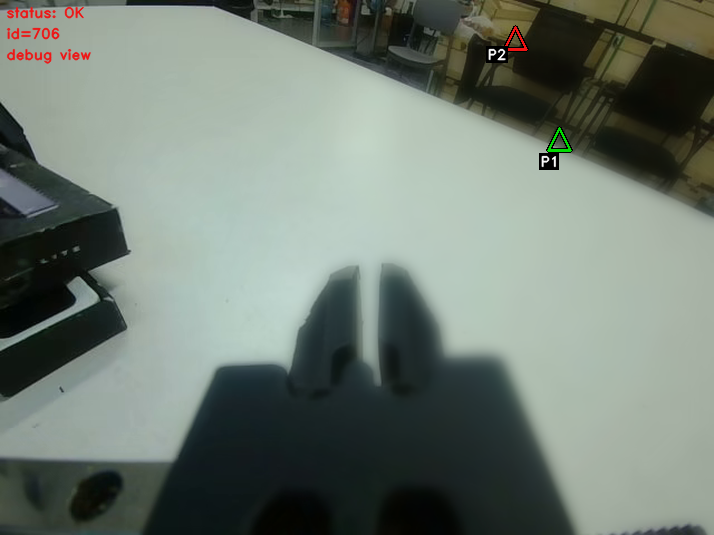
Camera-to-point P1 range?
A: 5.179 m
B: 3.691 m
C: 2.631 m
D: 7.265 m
C
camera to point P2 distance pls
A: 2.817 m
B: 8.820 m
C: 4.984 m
A
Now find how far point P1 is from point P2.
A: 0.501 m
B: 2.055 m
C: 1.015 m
C
